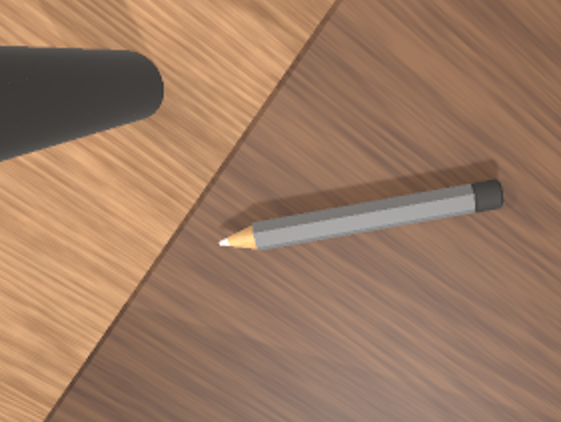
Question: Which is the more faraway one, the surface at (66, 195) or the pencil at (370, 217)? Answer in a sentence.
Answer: Seen from the camera, of the surface at (66, 195) and the pencil at (370, 217) the further one is the surface at (66, 195).

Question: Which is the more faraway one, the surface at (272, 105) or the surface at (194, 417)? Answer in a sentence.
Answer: Seen from the camera, of the surface at (272, 105) and the surface at (194, 417) the further one is the surface at (194, 417).

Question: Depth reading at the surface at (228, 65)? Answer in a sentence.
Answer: From where the picture was taken, the surface at (228, 65) is about 806 millimeters away.

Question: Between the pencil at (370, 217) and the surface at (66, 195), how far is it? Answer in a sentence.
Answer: The pencil at (370, 217) lies at a distance from the surface at (66, 195) of about 762 millimeters.

